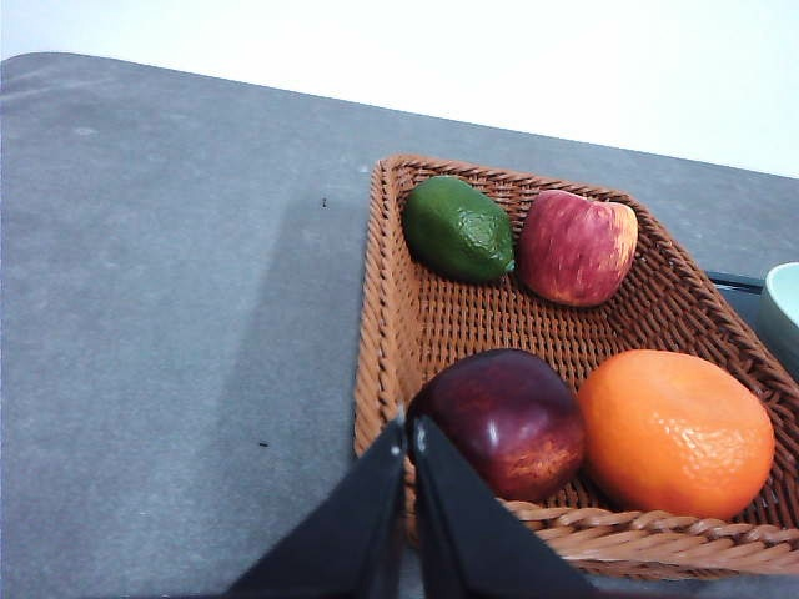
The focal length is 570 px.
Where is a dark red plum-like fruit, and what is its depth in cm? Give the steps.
Location: (506, 422)
Edge pixels: (451, 366), (573, 476)
Size in the image = √((573 − 451)² + (476 − 366)²) = 164 px
Real size ≈ 6.1 cm
Depth = focal length × real size / size in the image = 570 × 6.1 / 164 = 21.2 cm
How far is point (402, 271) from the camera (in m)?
0.32
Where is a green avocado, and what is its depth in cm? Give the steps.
Location: (457, 228)
Edge pixels: (407, 198), (512, 268)
Size in the image = √((512 − 407)² + (268 − 198)²) = 126 px
Real size ≈ 8.1 cm
Depth = focal length × real size / size in the image = 570 × 8.1 / 126 = 36.6 cm
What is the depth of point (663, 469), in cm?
21.1
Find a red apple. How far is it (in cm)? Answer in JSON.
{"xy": [576, 246], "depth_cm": 33.4}
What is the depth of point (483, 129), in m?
0.70
